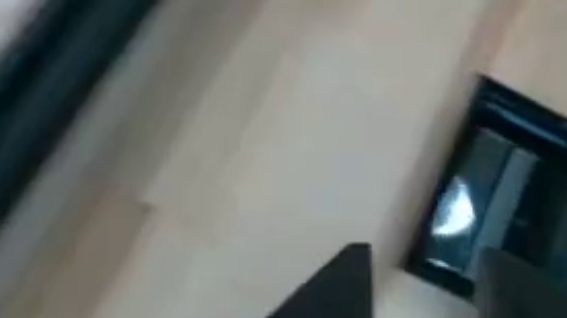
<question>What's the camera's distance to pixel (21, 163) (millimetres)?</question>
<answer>167 millimetres.</answer>
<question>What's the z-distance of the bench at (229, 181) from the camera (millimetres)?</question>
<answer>177 millimetres.</answer>
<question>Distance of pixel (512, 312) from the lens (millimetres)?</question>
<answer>81 millimetres.</answer>
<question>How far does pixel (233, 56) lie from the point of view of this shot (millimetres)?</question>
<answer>187 millimetres.</answer>
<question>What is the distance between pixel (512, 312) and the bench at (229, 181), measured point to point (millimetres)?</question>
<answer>106 millimetres.</answer>
